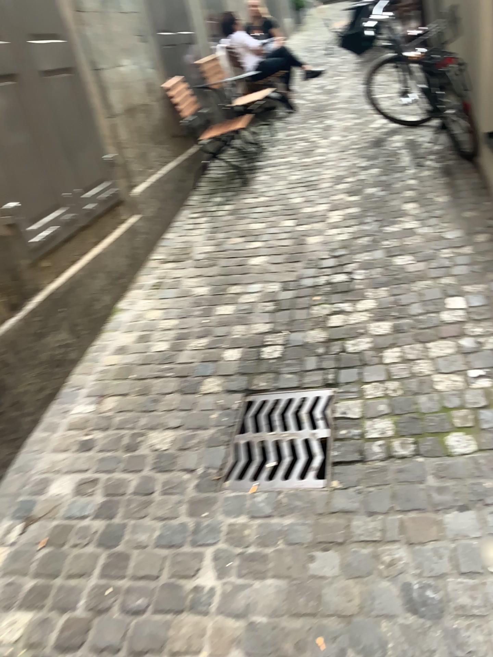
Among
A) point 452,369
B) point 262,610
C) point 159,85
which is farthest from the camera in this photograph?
point 159,85

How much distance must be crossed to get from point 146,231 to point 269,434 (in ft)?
6.57

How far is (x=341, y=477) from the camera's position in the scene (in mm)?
1808

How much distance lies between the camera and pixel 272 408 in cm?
222

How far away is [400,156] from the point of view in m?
4.40

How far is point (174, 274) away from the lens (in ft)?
11.2

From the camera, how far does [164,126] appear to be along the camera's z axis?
4281 mm

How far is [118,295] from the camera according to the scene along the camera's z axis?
10.4 ft

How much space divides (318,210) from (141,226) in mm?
1240

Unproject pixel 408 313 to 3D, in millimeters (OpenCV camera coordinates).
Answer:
(746, -38, 2498)

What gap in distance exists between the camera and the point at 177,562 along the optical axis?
1674 millimetres

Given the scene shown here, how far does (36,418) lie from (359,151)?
360cm

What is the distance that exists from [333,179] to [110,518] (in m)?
3.24

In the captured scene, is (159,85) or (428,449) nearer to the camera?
(428,449)

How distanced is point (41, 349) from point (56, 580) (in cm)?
102

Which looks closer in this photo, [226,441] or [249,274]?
[226,441]

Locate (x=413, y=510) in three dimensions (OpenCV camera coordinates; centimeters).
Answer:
(50, 56, 162)

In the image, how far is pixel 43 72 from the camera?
8.85 feet

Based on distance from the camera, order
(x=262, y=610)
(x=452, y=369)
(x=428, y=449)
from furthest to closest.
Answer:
(x=452, y=369) > (x=428, y=449) > (x=262, y=610)

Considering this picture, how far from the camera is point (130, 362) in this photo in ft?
8.81

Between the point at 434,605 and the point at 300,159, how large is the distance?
4175 mm

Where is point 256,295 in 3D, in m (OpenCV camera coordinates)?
(0.06, -0.14, 3.01)

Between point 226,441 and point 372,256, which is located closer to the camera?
point 226,441
